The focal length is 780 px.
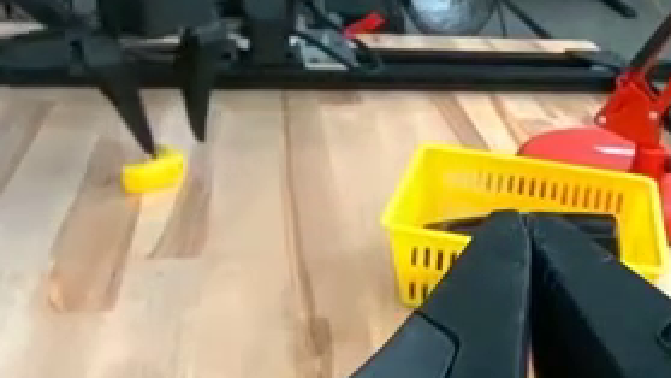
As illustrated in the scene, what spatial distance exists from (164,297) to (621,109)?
1.065 feet

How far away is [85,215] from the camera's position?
530 millimetres

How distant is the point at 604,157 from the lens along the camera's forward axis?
53.9 cm

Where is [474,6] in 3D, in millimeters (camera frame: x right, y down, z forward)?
(580, -759, 3153)

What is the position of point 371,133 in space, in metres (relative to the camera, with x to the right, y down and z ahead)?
(0.032, -0.047, 0.657)

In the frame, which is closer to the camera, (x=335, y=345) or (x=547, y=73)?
(x=335, y=345)

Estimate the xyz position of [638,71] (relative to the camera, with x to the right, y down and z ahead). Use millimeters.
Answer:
(212, -82, 517)

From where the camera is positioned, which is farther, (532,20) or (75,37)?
(532,20)

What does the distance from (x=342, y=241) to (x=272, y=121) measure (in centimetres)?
19.6

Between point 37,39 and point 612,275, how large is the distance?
49.8 centimetres

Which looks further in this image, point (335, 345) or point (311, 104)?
point (311, 104)

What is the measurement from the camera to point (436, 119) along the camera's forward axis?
688 mm

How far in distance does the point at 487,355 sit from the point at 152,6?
0.472 meters

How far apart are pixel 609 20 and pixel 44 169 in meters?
2.955

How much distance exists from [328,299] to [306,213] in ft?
0.330

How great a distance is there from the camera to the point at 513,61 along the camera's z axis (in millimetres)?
812

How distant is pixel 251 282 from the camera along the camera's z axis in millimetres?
465

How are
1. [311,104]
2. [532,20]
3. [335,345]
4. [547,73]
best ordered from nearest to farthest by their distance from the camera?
[335,345]
[311,104]
[547,73]
[532,20]

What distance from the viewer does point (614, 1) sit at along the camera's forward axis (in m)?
3.380

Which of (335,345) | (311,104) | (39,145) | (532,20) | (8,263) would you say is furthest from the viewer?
(532,20)

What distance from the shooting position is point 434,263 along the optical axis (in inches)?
16.43

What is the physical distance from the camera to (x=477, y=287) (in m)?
0.080

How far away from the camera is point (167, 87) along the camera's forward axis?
72.8 centimetres
